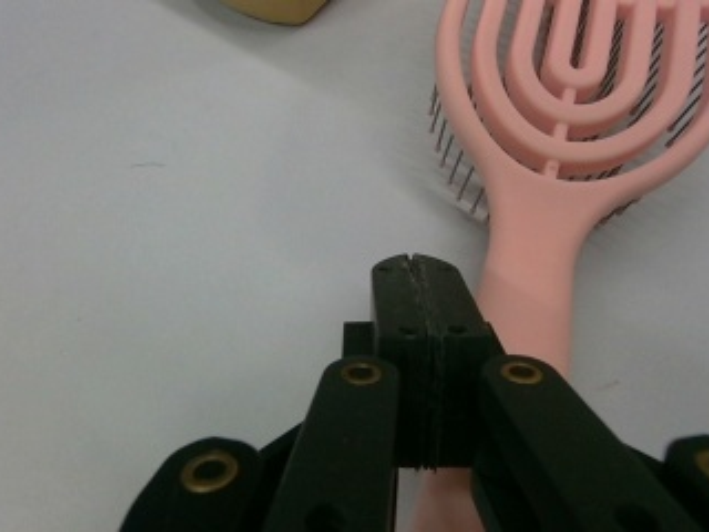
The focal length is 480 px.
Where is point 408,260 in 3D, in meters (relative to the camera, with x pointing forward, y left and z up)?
(0.106, -0.012, 0.001)

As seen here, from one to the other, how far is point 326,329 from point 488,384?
2.66 inches

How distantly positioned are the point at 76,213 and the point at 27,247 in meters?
0.02

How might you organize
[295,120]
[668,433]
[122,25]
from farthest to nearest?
[122,25] > [295,120] > [668,433]

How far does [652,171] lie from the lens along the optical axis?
11.5 cm

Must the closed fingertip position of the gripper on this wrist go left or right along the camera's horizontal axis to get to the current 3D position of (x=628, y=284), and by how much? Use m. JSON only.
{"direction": "right", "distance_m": 0.061}

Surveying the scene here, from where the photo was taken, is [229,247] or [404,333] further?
[229,247]

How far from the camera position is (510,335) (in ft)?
0.29

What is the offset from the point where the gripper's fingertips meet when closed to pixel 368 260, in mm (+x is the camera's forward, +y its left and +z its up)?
(25, 8, 8)

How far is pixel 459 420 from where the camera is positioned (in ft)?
0.25

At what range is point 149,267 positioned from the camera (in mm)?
143

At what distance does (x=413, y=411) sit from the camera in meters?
0.08

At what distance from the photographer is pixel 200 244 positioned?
14.5 cm

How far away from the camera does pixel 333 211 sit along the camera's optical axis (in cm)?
14.5

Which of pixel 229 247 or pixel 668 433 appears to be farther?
pixel 229 247

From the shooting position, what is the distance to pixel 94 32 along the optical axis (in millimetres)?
189

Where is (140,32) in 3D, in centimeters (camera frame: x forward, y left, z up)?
(18.6, 8.2, 9.0)

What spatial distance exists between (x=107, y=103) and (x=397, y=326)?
0.15 metres

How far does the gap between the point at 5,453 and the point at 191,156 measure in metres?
0.10

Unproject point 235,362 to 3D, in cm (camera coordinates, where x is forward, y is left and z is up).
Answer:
(12.9, 3.1, -2.6)

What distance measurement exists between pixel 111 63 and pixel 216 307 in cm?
11.0

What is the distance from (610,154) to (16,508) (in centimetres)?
16.0

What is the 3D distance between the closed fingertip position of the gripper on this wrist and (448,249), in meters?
0.03

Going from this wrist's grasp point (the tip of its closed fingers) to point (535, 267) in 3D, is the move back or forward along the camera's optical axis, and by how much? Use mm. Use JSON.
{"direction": "back", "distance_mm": 20}

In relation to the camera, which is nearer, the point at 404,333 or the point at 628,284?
the point at 404,333

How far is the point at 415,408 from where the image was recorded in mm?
77

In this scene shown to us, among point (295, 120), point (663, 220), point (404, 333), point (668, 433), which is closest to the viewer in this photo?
point (404, 333)
